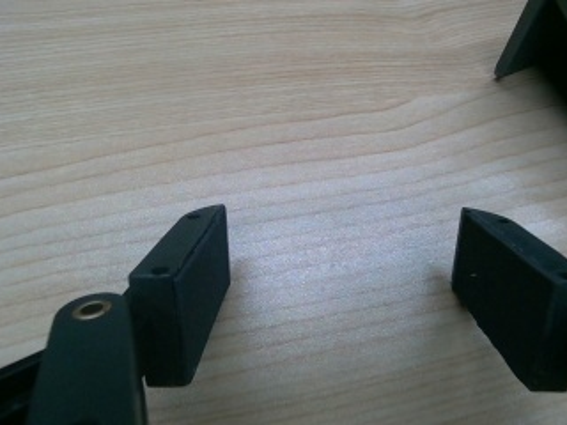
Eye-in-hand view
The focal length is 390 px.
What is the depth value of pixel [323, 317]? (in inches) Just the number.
4.1

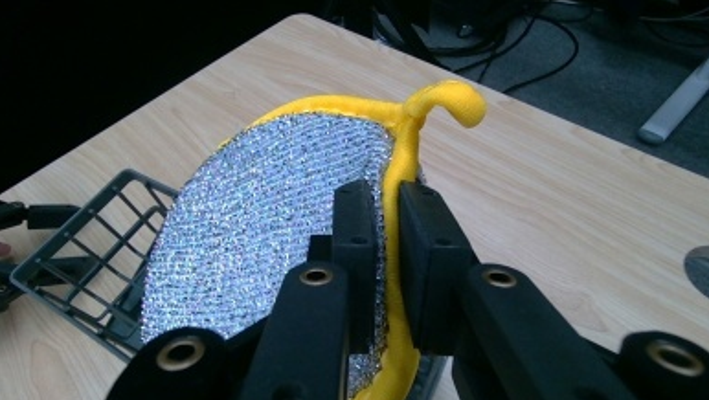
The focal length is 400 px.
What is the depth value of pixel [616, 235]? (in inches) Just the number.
12.2

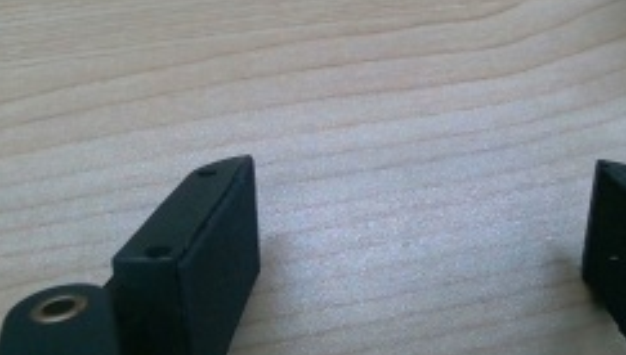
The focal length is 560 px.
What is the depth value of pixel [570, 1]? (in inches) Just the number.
5.4

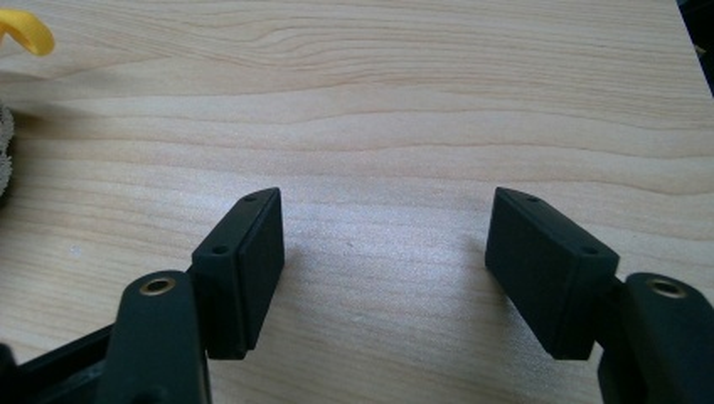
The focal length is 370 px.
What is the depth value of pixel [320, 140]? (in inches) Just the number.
5.2

